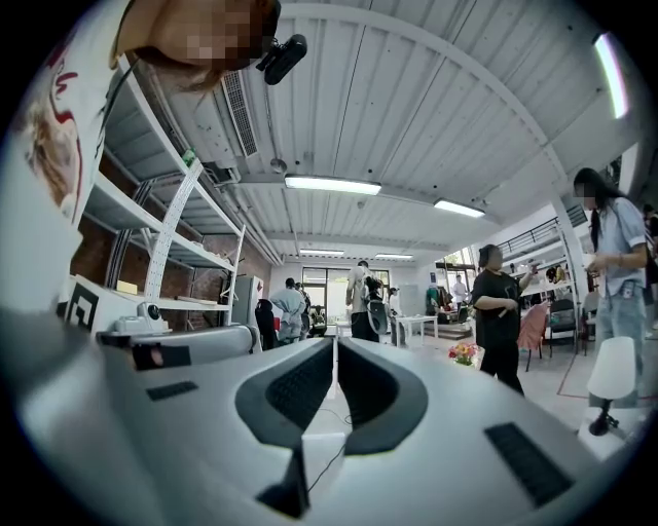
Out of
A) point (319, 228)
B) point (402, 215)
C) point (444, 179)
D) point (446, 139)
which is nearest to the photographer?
point (446, 139)

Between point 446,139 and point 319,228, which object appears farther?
point 319,228

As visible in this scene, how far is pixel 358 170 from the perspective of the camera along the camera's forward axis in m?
2.04

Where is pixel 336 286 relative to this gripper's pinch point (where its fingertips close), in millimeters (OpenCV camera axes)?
(94, 849, 5518)

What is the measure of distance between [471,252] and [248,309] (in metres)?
8.45

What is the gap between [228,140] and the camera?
1232mm

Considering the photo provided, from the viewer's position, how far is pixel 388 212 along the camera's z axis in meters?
3.03

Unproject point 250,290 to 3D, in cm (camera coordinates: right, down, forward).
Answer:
(-136.4, 46.7, 232.4)

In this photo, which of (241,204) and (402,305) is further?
(402,305)

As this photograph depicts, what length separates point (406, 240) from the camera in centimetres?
432.9

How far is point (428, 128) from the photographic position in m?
1.31

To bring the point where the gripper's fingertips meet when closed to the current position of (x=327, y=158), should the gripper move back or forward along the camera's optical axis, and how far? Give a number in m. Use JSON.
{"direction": "forward", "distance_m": 1.759}

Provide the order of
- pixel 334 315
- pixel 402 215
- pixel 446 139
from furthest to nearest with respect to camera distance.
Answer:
pixel 334 315
pixel 402 215
pixel 446 139

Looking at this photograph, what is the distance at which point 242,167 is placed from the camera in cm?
191.3

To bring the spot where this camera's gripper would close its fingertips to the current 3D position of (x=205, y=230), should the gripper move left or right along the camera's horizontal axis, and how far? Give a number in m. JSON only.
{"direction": "left", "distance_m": 1.597}

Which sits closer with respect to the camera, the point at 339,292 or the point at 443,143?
the point at 443,143

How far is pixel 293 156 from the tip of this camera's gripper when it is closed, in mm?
2315

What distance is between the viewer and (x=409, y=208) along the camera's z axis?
2852 mm

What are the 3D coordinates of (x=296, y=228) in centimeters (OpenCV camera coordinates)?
(-93.5, -81.8, 374.5)

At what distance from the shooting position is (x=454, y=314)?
187.47 inches

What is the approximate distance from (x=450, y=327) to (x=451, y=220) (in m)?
3.46

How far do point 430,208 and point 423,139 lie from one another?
162.6 centimetres

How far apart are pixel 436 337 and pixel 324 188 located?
157.12 inches

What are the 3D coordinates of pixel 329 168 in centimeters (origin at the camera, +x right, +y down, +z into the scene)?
(-7.0, -133.1, 203.8)

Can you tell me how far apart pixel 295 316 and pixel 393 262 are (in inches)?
178.45

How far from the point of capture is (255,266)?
3.97 metres

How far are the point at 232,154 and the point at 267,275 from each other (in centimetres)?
424.9
